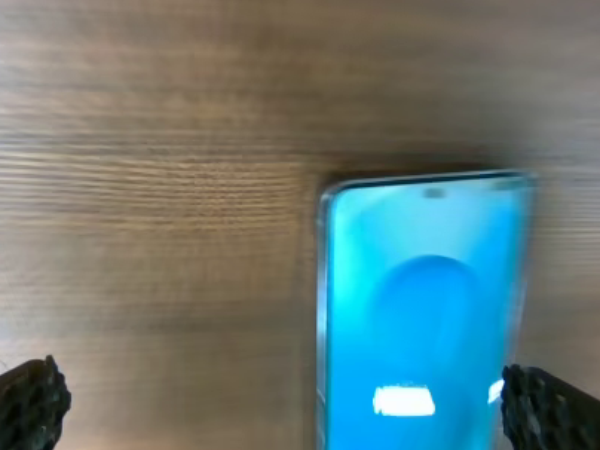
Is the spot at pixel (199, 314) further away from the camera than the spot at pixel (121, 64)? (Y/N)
Y
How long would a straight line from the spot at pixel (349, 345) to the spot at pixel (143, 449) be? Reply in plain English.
Somewhere around 7.4 cm.
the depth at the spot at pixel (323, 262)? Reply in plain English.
About 15.1 cm.
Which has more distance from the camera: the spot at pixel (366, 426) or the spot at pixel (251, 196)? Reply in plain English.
the spot at pixel (366, 426)
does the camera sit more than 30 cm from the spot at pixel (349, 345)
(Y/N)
N
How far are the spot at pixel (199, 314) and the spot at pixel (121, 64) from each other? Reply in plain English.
The distance is about 7.3 cm.
